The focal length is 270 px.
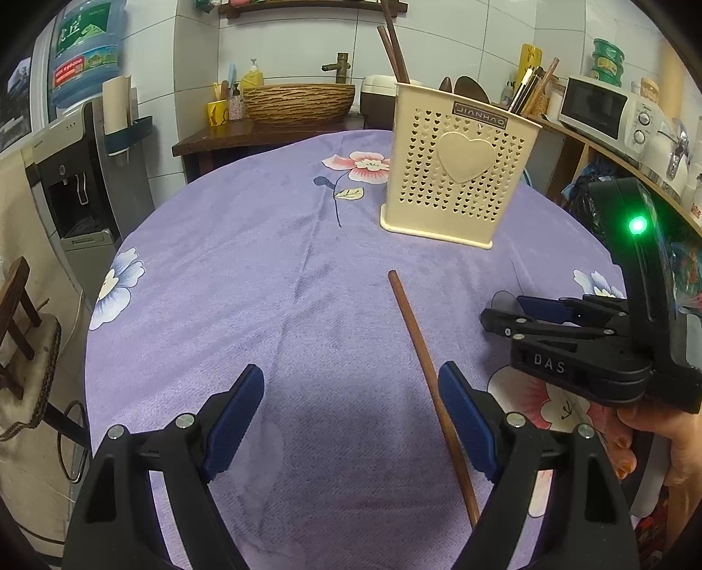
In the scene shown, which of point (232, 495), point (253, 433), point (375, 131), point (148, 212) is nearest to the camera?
point (232, 495)

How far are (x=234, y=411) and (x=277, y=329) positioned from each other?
99 millimetres

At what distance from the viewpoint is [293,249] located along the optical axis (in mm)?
241

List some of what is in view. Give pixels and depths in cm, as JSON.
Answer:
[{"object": "desk", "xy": [245, 245], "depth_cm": 24.2}, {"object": "brown chopstick", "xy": [421, 355], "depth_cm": 17.0}, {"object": "cream utensil holder", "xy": [457, 166], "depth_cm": 21.9}]

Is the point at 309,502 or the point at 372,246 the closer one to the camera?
the point at 309,502

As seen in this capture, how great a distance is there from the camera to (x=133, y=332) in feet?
0.52

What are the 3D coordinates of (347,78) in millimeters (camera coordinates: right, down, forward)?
(-13, -888, 909)

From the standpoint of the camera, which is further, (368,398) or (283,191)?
(283,191)

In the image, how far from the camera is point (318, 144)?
0.48 m

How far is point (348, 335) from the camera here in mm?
180

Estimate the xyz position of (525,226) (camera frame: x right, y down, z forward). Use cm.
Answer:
(26.1, -9.0, 33.6)

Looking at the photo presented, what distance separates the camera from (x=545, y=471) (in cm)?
10.7

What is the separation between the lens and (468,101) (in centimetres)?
17.4

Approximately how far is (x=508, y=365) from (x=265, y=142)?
0.78 metres

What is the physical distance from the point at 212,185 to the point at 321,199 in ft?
0.58

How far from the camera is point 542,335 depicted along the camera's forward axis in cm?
12.1

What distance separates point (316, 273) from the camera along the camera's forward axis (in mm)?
222

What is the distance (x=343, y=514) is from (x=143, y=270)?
26.0 cm
